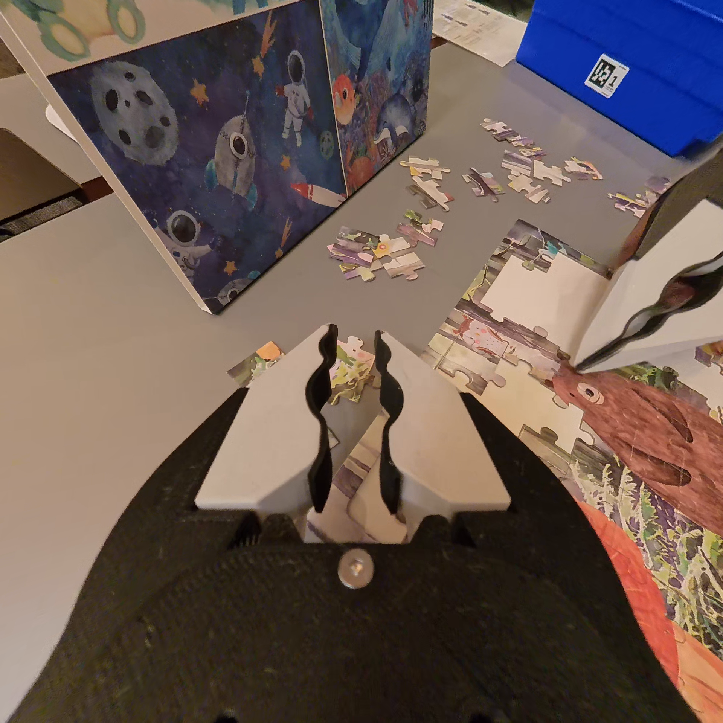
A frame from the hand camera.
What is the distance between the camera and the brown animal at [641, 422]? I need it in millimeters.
Somewhere near 197 millimeters.

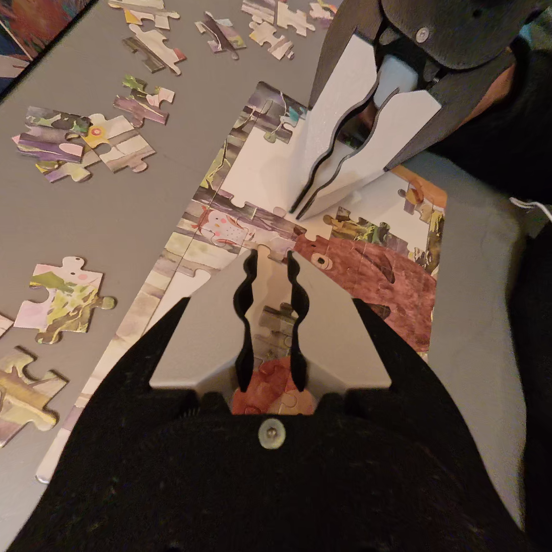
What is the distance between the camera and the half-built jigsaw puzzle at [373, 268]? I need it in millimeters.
Somewhere near 194 millimeters.

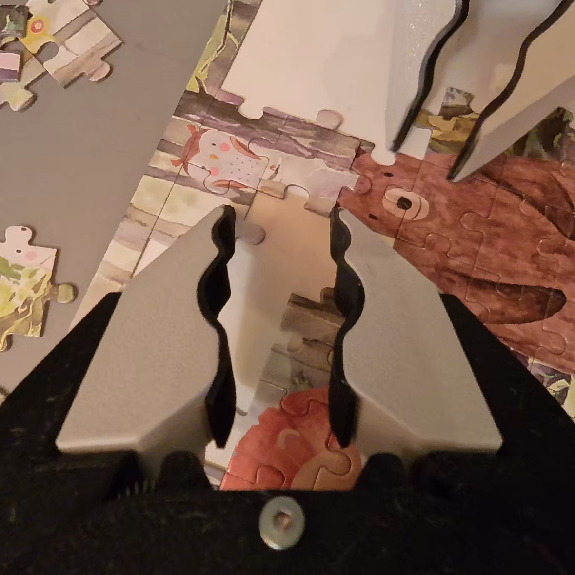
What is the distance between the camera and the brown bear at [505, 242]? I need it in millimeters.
Somewhere near 154 millimeters.

